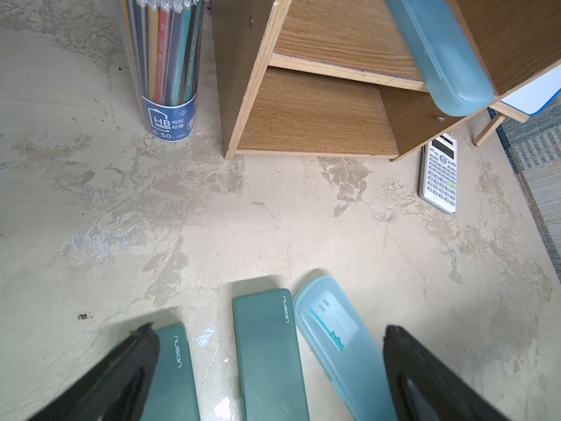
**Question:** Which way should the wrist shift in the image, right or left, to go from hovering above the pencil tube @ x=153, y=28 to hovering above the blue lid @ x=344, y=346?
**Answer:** Right.

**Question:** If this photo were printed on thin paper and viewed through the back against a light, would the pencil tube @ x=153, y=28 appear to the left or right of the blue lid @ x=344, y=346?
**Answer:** Right.

